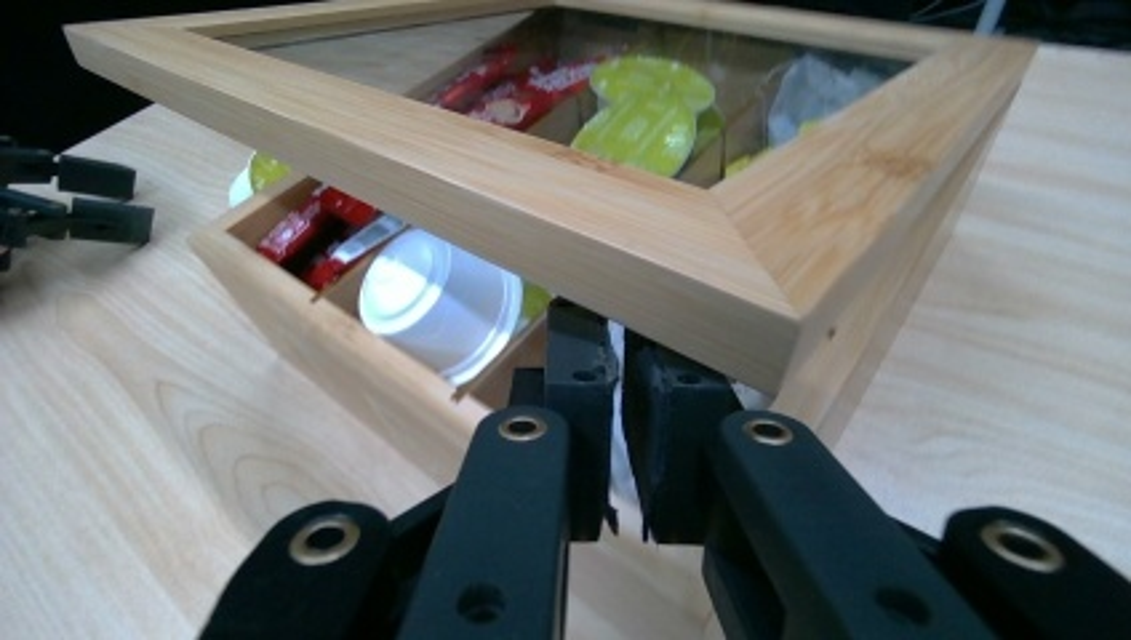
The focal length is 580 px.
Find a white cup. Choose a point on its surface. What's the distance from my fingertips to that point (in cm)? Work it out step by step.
Where the fingertips would meet: pixel (610, 353), depth ≈ 11.2 cm
White cup: pixel (438, 300), depth ≈ 17.3 cm
Forward = object depth - fingertip depth = 17.3 - 11.2 = 6.1 cm
Right of the fingertips ≈ -4.6 cm
Down from the fingertips ≈ -1.2 cm
Straight-line distance = √(forward² + right² + down²) = √(6.1² + (-4.6)² + (-1.2)²) = 7.7 cm
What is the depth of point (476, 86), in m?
0.260
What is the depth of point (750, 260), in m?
0.079
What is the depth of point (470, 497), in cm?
5.9
